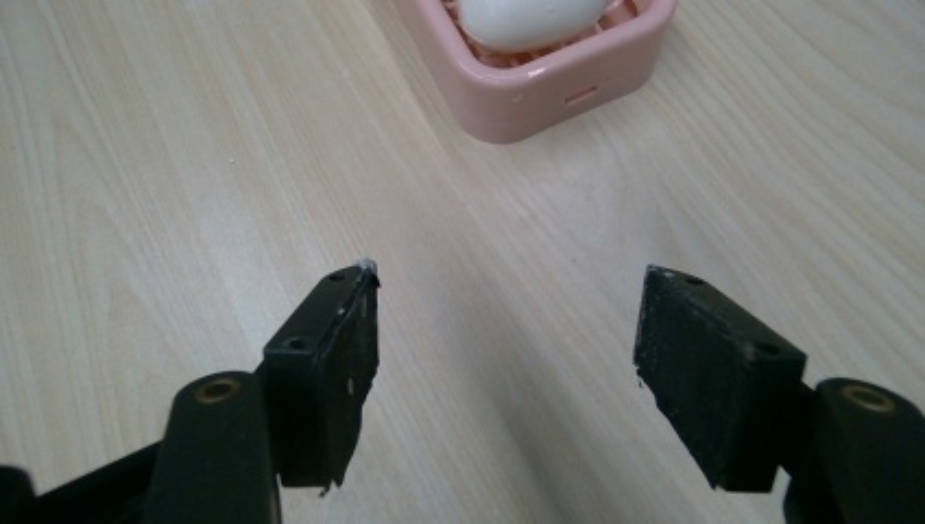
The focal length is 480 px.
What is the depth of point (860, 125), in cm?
18.0
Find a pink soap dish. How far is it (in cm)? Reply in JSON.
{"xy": [511, 92], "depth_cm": 15.9}
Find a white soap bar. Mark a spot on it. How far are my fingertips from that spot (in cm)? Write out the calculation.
Where the fingertips would meet: at (499, 289), depth ≈ 11.2 cm
White soap bar: at (515, 27), depth ≈ 15.6 cm
Ahead = object depth - fingertip depth = 15.6 - 11.2 = 4.4 cm
Right of the fingertips ≈ 0.9 cm
Down from the fingertips ≈ -8.4 cm
Distance = sqrt(ahead^2 + right^2 + down^2) = sqrt(4.4^2 + 0.9^2 + (-8.4)^2) = 9.5 cm
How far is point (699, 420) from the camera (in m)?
0.079
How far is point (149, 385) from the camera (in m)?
0.167
